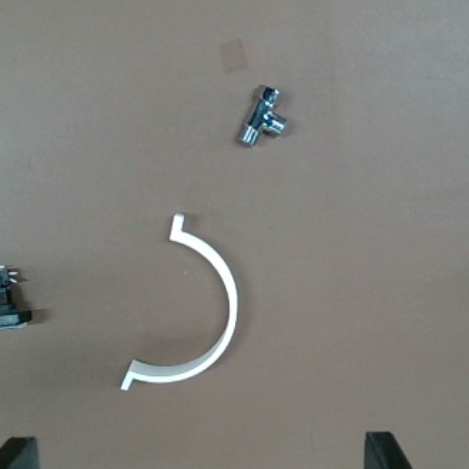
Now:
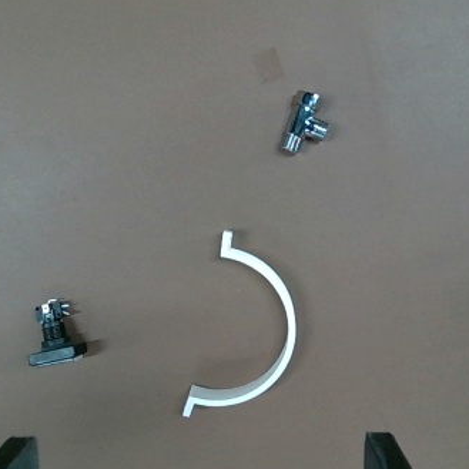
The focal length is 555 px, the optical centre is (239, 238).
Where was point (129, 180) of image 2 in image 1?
[85, 155]
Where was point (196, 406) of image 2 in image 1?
[134, 381]
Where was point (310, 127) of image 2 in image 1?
[268, 122]
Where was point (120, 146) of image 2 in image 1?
[79, 120]
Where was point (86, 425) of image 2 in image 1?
[25, 391]
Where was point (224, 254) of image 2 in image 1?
[173, 237]
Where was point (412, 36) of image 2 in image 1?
[376, 42]
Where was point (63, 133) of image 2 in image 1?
[23, 101]
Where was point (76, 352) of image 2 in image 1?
[20, 320]
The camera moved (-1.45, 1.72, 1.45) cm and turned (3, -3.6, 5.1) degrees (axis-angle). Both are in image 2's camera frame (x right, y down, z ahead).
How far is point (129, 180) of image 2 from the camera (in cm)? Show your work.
Same point in image 1: (85, 155)
Lens distortion: small
With the camera's turn undone = (85, 155) rotated by (-3, 3.6, -5.1) degrees = (117, 198)
Disparity in y = 198 − 180 = 18 px
Pixels from centre = 198 − 238 = -40 px
Depth = (focal length × move down − pixels from centre × move ahead) / disparity = (555 × 1.72 − (-40) × 1.45) / 18 = (954.6 − (-58)) / 18 = 1012.6 / 18 = 56.3 cm
